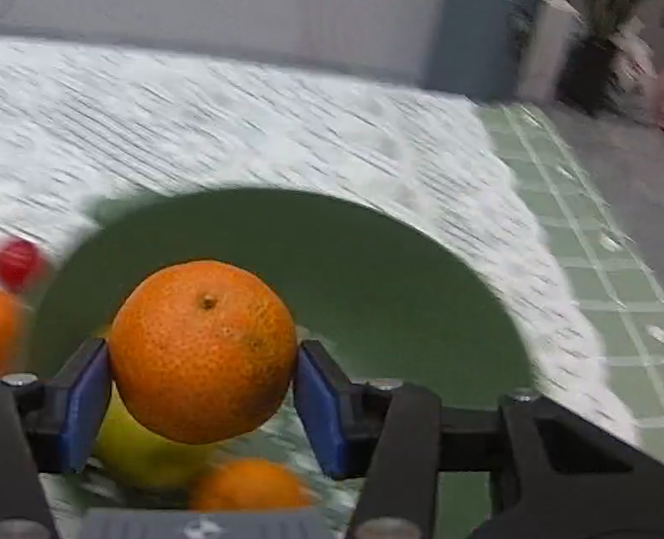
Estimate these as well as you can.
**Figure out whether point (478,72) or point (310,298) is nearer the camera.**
point (310,298)

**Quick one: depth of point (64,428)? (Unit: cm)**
9.5cm

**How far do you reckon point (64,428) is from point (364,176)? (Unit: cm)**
39.6cm

